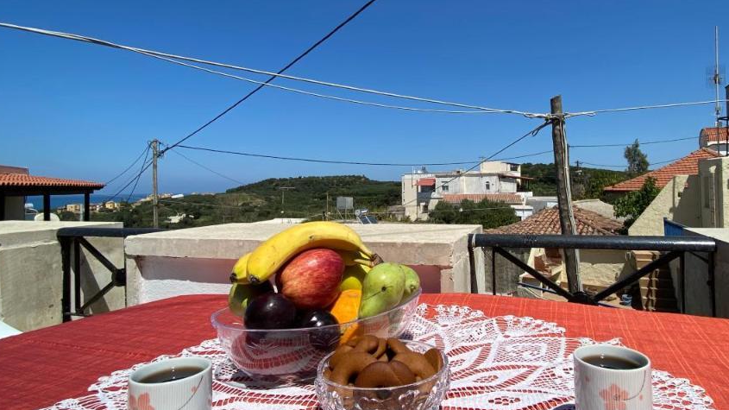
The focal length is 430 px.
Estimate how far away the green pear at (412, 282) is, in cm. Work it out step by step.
Edge pixels: (405, 265), (407, 300)
Physical span ~ 7.5 cm
Span in the image = sqrt((407 - 405)**2 + (300 - 265)**2) = 35 px
Distance from the camera = focal length * physical span / span in the image = 430 * 7.5 / 35 = 92.1 cm
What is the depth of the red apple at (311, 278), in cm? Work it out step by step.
Edge pixels: (277, 277), (343, 277)
Physical span ~ 12.9 cm
Span in the image = 343 - 277 = 66 px
Distance from the camera = focal length * physical span / span in the image = 430 * 12.9 / 66 = 84.0 cm
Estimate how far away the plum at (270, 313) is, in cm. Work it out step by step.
Edge pixels: (244, 311), (297, 311)
Physical span ~ 9.7 cm
Span in the image = 297 - 244 = 53 px
Distance from the camera = focal length * physical span / span in the image = 430 * 9.7 / 53 = 78.7 cm
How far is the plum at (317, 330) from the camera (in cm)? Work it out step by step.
Edge pixels: (319, 310), (319, 351)
Physical span ~ 7.7 cm
Span in the image = 351 - 310 = 41 px
Distance from the camera = focal length * physical span / span in the image = 430 * 7.7 / 41 = 80.8 cm
